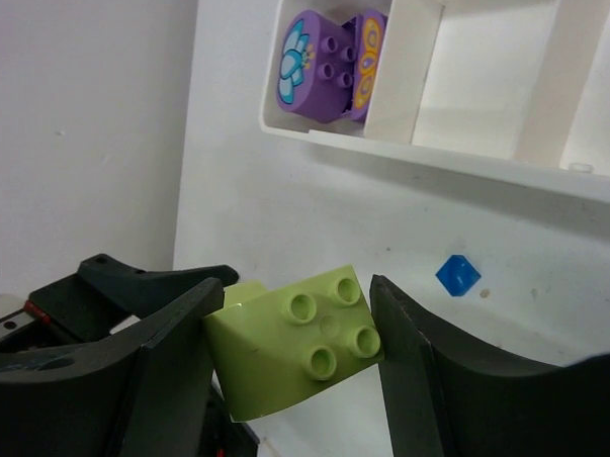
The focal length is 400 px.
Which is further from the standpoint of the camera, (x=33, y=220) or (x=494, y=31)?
(x=33, y=220)

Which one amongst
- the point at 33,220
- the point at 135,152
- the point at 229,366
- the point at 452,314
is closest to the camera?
the point at 229,366

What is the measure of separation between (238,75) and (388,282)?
1.309 feet

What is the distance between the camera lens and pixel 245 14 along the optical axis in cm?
45.6

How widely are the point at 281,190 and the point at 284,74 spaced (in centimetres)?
13.0

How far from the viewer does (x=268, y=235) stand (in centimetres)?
38.7

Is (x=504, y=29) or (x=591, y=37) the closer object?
(x=591, y=37)

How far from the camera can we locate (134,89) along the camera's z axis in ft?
2.080

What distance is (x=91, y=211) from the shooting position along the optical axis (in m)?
0.630

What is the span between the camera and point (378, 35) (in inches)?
8.61

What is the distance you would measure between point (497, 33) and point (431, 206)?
0.093m

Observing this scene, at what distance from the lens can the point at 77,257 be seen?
2.067ft

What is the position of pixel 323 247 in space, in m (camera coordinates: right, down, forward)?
(0.014, 0.015, 0.313)

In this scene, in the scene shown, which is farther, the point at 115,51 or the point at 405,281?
the point at 115,51

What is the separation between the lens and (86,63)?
592 millimetres

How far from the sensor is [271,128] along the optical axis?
266 millimetres

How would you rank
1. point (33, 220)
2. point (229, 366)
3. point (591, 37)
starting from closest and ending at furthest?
1. point (229, 366)
2. point (591, 37)
3. point (33, 220)

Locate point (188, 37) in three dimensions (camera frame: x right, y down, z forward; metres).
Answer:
(-0.193, -0.316, 0.666)

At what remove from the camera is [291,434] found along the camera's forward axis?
0.338m

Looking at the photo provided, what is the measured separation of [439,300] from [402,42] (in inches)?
5.57

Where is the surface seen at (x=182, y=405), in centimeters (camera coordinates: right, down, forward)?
(-3.0, 4.4, 9.8)

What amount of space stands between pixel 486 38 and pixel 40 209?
0.624 meters

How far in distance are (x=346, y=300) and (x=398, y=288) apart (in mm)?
17
